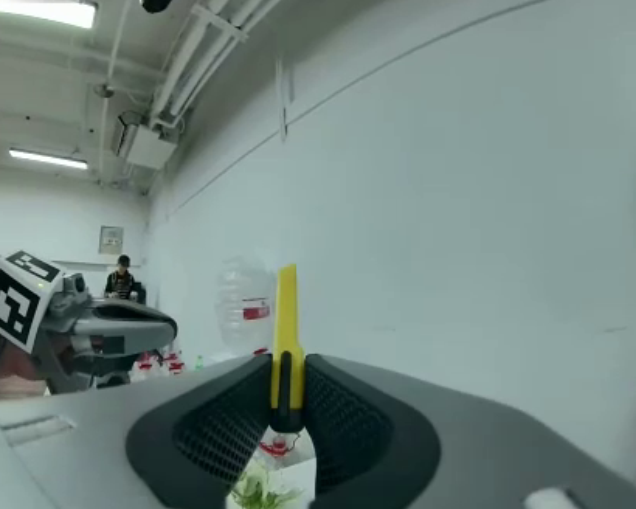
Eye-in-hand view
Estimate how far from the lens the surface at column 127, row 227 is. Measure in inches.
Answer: 142.6 inches.
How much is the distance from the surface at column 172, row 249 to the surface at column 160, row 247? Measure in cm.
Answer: 66.2 centimeters.
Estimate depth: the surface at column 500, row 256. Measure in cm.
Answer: 57.2 centimeters.
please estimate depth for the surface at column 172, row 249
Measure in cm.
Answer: 247.5 centimeters.
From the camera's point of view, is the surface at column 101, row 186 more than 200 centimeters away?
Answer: Yes.
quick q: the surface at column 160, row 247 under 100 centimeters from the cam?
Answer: No.
